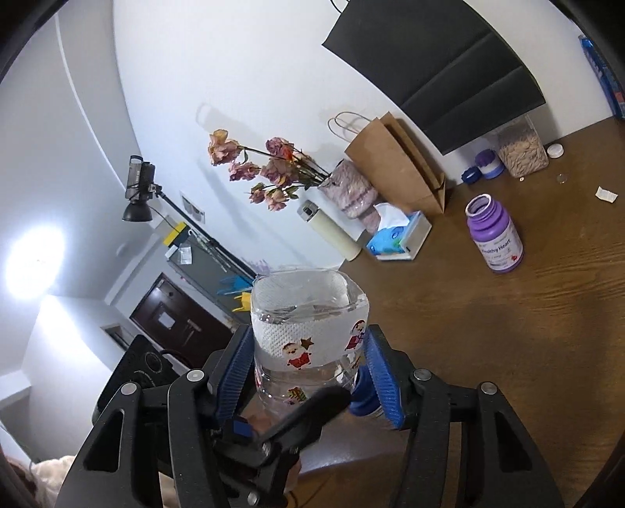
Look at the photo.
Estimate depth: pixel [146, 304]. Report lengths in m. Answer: 3.648 metres
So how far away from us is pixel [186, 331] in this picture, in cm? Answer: 387.7 centimetres
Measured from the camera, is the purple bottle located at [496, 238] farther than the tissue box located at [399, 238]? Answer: Nope
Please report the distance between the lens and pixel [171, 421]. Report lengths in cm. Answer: 5.0 centimetres
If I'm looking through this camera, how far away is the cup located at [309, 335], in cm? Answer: 10.5 centimetres
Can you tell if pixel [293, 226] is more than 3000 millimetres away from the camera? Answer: Nope
